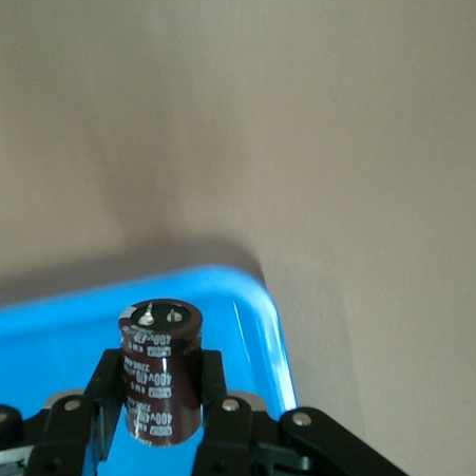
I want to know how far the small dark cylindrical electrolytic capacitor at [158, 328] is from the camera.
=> Roughly 5.5 in.
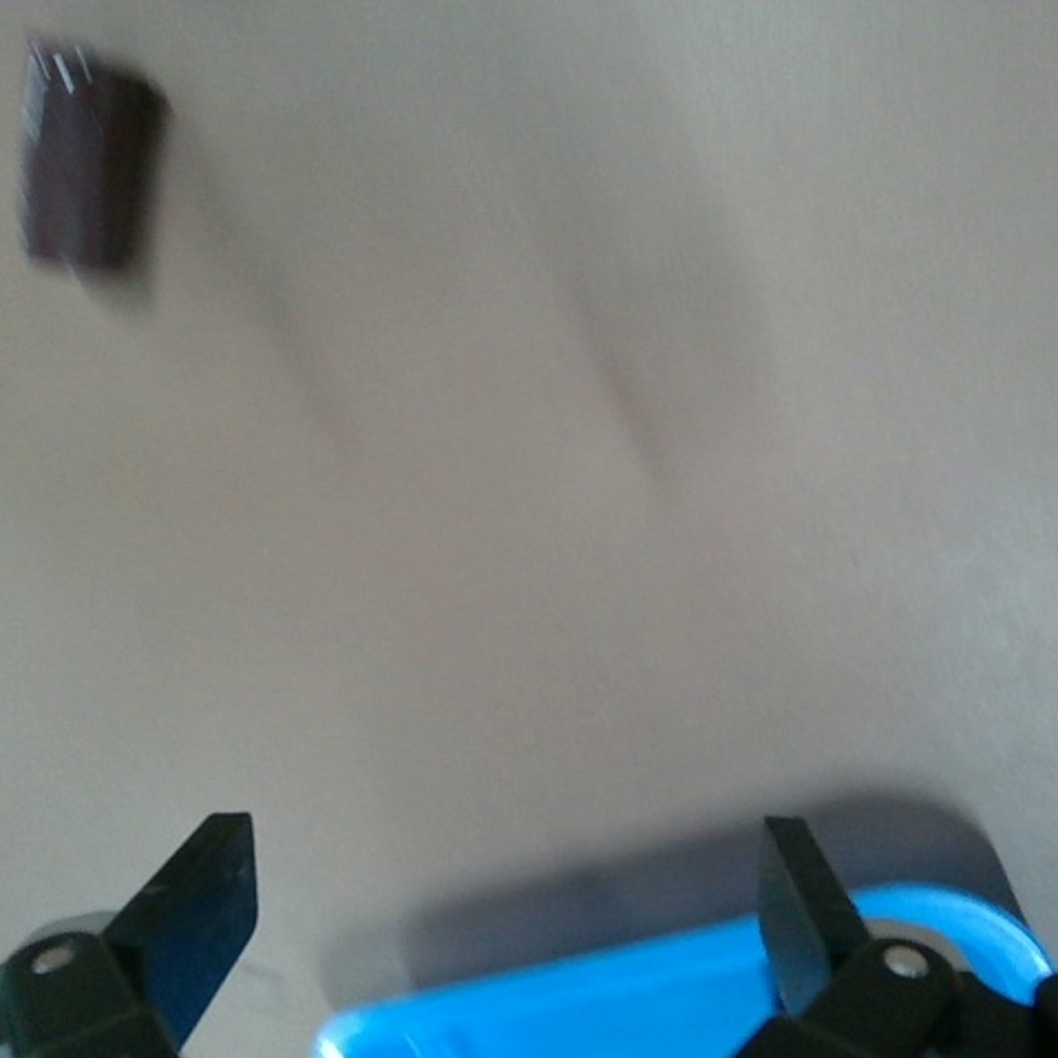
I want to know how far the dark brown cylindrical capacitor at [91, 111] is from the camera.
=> Roughly 9.8 in.
